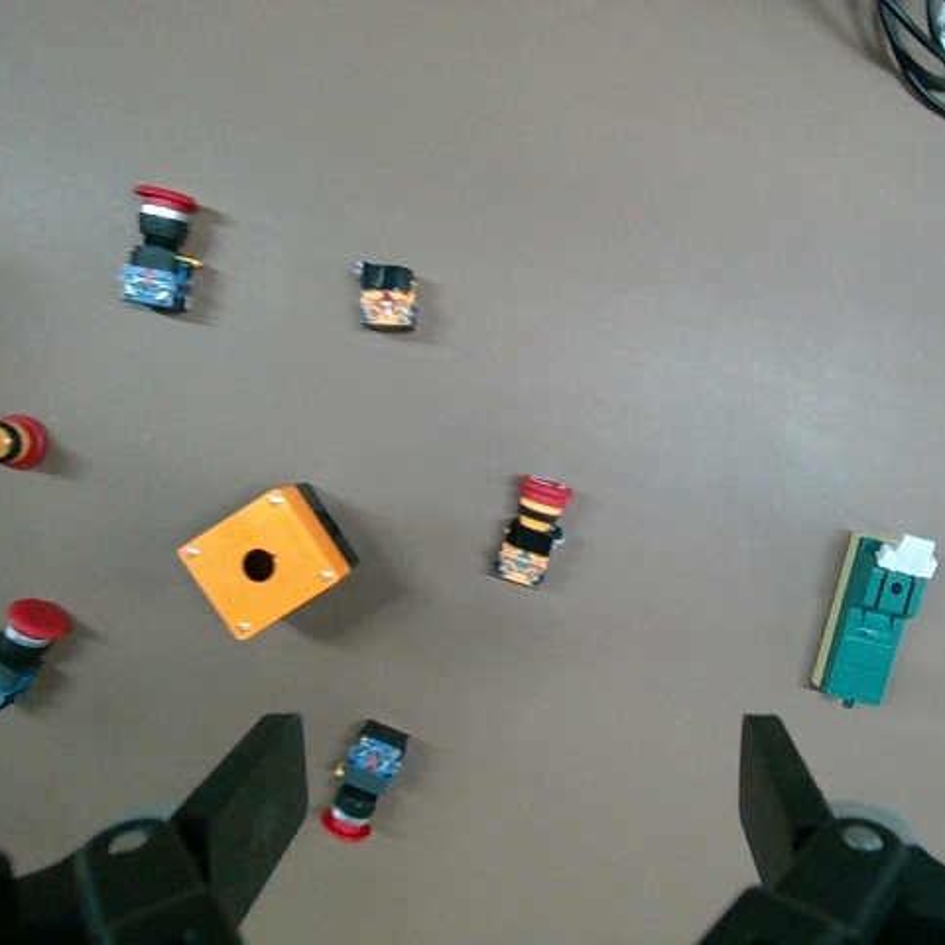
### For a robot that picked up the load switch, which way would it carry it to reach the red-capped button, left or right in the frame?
Left.

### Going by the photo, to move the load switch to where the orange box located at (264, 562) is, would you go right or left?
Left.

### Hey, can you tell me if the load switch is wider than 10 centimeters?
Nope.

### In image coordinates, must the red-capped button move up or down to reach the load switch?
Up.

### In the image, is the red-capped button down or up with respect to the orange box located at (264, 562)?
Down.

